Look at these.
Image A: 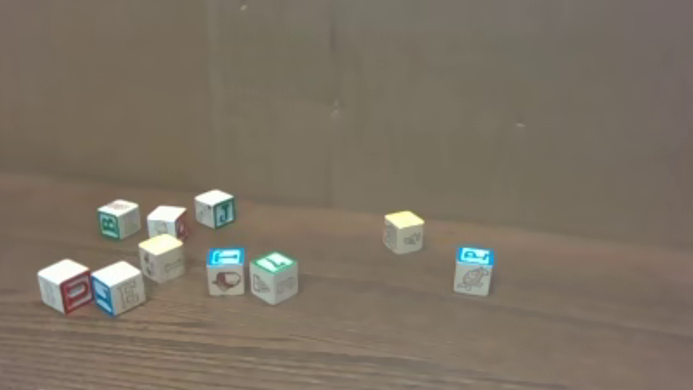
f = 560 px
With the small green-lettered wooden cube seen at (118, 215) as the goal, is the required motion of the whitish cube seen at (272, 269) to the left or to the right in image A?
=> left
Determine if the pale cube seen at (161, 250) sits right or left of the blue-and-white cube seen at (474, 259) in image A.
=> left
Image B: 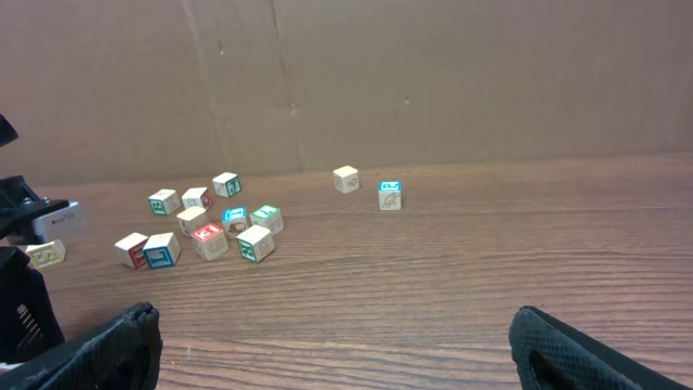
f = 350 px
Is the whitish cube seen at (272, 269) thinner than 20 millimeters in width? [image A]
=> no
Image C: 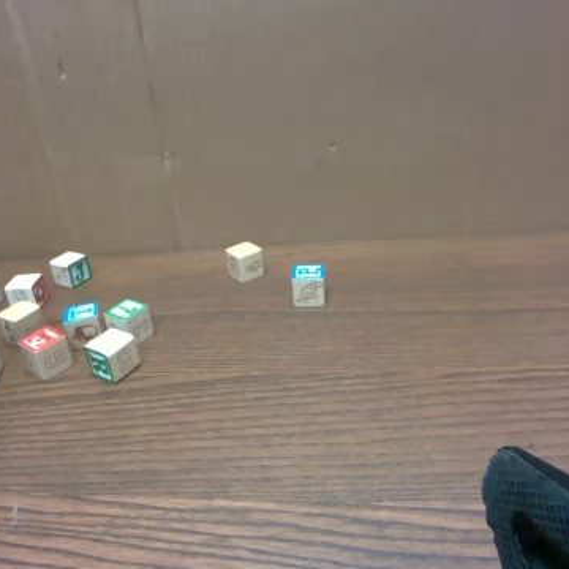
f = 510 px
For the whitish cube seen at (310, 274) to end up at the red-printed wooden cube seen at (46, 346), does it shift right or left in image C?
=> left
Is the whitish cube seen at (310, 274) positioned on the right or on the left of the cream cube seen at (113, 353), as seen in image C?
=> right
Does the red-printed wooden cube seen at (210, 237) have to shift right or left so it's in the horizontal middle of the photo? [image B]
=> right
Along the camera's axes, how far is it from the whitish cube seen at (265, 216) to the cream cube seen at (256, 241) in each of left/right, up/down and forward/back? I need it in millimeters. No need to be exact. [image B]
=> left: 2 millimeters, down: 26 millimeters and back: 43 millimeters
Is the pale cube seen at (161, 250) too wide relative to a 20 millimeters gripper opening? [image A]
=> yes
